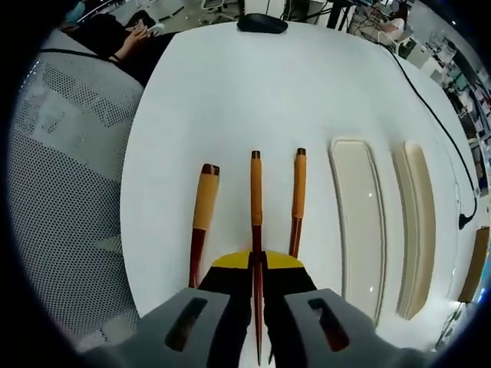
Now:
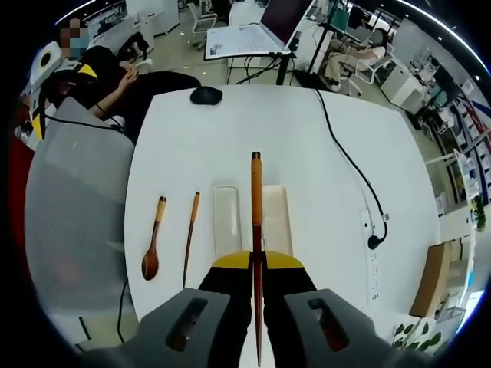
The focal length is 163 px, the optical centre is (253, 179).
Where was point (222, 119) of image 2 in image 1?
[298, 48]
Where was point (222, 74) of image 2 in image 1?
hidden
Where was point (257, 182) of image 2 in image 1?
moved
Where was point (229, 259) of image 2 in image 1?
on the gripper
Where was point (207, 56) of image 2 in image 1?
out of view
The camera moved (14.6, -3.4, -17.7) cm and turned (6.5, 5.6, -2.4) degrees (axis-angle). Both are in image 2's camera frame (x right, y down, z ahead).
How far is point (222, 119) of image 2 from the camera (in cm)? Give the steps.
Same point in image 1: (298, 48)
Lens distortion: too large to triangulate
Depth ~ 40.4 cm
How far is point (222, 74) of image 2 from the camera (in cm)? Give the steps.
Same point in image 1: hidden, so can't triangulate
Depth ~ 167.5 cm
